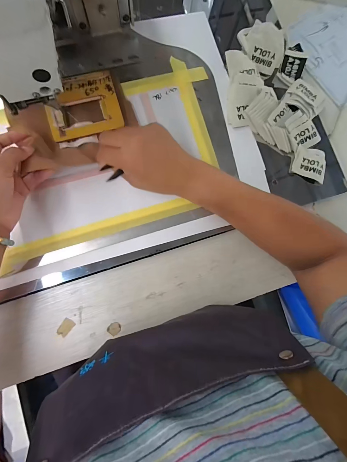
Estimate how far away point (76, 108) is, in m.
0.336
